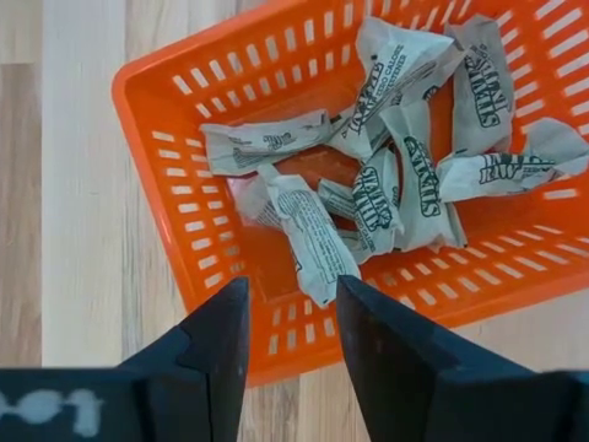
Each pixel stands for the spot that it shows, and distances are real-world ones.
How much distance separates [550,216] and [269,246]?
113 mm

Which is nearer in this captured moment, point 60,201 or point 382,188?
point 382,188

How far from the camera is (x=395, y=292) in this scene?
150 mm

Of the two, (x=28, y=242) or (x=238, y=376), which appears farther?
(x=28, y=242)

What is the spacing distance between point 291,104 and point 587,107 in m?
0.105

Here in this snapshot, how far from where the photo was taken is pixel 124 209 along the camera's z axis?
0.184 m

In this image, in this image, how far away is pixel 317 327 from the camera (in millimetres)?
144

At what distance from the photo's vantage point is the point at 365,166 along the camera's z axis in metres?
0.164

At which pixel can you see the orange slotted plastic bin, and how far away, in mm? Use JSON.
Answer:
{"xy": [222, 86], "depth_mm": 151}

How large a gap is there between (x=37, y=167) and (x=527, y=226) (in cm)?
22.3

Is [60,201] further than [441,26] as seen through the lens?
Yes

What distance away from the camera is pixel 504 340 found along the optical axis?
6.96 inches

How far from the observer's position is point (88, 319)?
0.186 metres

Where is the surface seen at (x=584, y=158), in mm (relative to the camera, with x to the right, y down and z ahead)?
(96, -21, 140)

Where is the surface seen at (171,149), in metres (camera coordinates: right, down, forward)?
(-0.046, -0.027, 0.145)

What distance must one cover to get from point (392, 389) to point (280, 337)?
0.075 m

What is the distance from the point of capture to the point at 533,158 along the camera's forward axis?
0.148 metres

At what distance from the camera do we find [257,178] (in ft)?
0.555
